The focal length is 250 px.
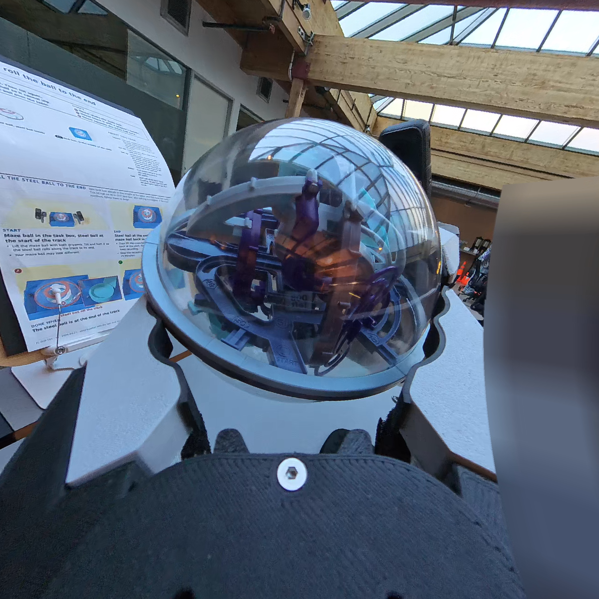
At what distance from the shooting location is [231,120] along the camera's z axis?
4929mm

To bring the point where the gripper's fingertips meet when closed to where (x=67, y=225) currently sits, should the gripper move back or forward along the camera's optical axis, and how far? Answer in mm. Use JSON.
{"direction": "forward", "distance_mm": 236}

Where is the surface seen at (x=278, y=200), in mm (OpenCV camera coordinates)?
(-9, -40, 102)

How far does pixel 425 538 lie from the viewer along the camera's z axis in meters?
0.042

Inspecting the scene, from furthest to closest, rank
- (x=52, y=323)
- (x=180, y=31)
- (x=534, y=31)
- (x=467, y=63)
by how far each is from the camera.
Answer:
(x=534, y=31) > (x=180, y=31) > (x=467, y=63) > (x=52, y=323)

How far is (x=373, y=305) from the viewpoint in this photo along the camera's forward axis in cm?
10.3

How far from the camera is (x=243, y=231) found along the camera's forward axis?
0.335 feet

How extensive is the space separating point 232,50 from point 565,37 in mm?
6290

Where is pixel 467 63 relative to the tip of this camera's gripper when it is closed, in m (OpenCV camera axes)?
(2.188, -3.059, 3.119)

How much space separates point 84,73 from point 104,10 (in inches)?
29.56

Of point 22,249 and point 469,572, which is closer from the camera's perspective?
point 469,572

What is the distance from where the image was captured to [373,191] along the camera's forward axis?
0.108 metres

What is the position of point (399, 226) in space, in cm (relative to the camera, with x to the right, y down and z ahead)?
(4.3, -3.2, 10.9)

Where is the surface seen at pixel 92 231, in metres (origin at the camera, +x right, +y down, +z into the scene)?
(-0.343, -0.112, 0.417)

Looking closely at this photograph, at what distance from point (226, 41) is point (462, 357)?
611.4cm

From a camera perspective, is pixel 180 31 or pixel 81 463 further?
pixel 180 31

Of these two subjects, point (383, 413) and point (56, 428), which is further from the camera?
point (383, 413)

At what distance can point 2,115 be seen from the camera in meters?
0.340

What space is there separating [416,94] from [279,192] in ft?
15.853

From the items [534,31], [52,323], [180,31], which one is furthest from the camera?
[534,31]

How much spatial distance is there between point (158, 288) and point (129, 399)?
0.048 meters

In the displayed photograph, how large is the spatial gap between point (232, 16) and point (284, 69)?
107.2 cm

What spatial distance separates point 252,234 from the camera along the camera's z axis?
10.2 centimetres

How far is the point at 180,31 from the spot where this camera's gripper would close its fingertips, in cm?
539.3

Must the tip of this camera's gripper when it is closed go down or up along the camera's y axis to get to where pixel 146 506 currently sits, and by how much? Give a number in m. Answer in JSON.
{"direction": "down", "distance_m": 0.052}

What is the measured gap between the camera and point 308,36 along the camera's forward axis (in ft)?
12.737

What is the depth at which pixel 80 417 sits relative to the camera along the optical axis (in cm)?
6.5
